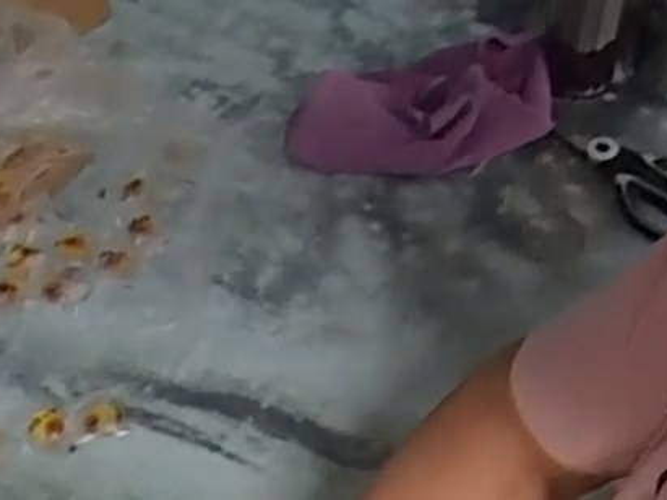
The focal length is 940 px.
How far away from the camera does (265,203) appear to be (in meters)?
0.738

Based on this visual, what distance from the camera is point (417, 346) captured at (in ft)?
2.133

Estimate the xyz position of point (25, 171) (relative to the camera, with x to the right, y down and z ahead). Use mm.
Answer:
(-246, -63, 761)

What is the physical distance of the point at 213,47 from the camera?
34.57 inches

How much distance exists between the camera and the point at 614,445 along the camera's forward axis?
0.380m

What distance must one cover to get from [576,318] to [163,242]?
40.7 cm

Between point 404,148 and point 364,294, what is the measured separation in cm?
13.6

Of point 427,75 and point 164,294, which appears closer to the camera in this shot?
point 164,294

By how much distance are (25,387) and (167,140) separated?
223 millimetres

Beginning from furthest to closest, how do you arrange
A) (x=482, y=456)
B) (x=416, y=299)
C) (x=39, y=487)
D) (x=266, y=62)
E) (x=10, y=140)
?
(x=266, y=62), (x=10, y=140), (x=416, y=299), (x=39, y=487), (x=482, y=456)

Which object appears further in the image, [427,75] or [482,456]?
[427,75]

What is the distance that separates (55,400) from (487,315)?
0.303 meters

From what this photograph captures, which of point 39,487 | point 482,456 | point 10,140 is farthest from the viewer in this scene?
point 10,140

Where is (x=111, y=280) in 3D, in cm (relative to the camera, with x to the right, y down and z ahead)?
(-16.1, 2.2, 68.8)

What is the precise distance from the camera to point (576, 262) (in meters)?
0.702

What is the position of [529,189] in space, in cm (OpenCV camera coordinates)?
(15.5, -4.8, 73.8)

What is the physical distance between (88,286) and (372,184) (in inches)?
8.93

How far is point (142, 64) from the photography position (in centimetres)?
90.9

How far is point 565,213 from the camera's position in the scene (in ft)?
2.373

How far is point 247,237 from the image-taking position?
0.727 m

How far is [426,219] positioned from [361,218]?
0.050 meters

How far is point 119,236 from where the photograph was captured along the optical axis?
71.7 cm

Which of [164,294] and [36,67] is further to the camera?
[36,67]
